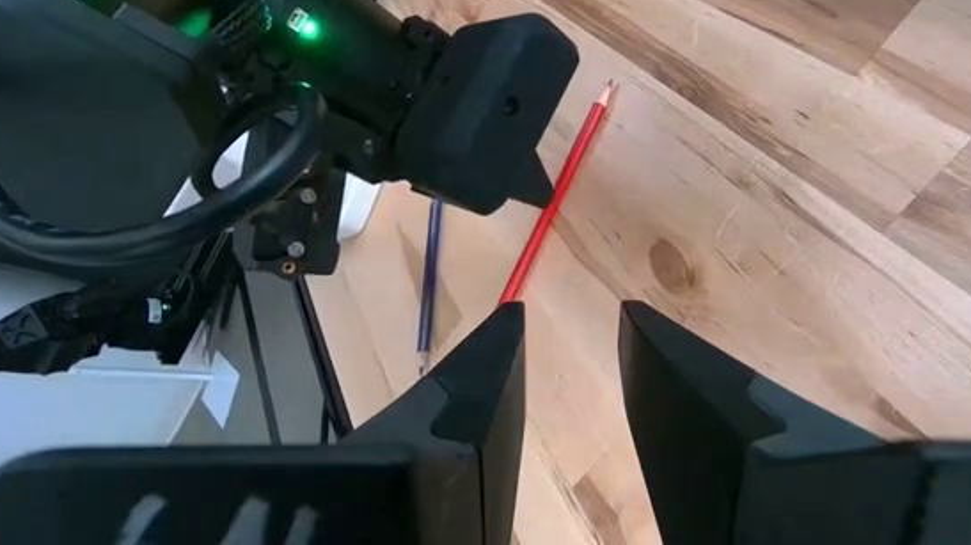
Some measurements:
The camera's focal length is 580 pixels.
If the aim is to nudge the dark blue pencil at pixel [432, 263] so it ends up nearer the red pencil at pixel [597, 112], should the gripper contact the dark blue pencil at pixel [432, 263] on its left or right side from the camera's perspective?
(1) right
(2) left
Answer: 2
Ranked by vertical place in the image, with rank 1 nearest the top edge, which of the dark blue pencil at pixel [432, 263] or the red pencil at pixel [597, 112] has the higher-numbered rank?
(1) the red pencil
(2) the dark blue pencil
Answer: 2
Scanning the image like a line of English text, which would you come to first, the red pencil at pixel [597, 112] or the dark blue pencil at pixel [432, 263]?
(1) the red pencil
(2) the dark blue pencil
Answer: 2
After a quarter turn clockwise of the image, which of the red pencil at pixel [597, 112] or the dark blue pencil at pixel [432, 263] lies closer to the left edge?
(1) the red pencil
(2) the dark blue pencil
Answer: 2
